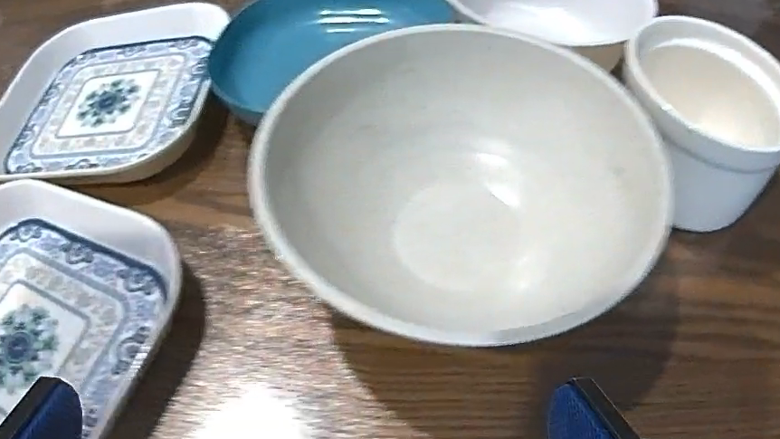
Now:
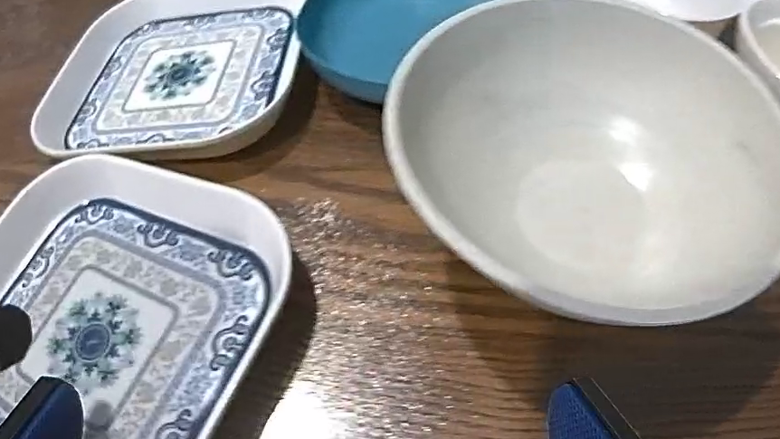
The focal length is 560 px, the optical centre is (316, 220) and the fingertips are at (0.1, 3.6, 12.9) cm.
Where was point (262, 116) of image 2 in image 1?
[173, 144]
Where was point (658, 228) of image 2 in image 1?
[530, 249]
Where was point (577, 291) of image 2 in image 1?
[429, 313]
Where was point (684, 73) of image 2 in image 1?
[564, 99]
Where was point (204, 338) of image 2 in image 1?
[109, 346]
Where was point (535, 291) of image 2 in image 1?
[371, 316]
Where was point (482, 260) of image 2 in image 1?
[321, 286]
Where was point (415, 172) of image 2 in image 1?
[274, 204]
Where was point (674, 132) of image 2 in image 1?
[552, 157]
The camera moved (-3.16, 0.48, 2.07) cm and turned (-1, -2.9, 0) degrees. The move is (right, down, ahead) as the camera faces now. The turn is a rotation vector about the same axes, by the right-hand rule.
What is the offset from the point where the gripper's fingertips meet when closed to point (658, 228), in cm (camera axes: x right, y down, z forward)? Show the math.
Same point in image 1: (530, 249)
Lens distortion: too large to triangulate
Estimated depth ≈ 17.7 cm
Right of the camera ≈ 12.5 cm
Down from the camera ≈ 0.3 cm
Offset = (right, down, depth) - fingertips = (12.5, 0.3, 17.7) - (0.1, 3.6, 12.9) = (12.4, -3.3, 4.8) cm
Between the fingers? no
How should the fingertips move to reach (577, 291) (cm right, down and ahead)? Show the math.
Same point in image 1: (429, 313)
Lens distortion: too large to triangulate
Estimated depth ≈ 17.0 cm
Right of the camera ≈ 8.7 cm
Down from the camera ≈ 2.4 cm
Offset = (right, down, depth) - fingertips = (8.7, 2.4, 17.0) - (0.1, 3.6, 12.9) = (8.6, -1.2, 4.1) cm
Between the fingers? no
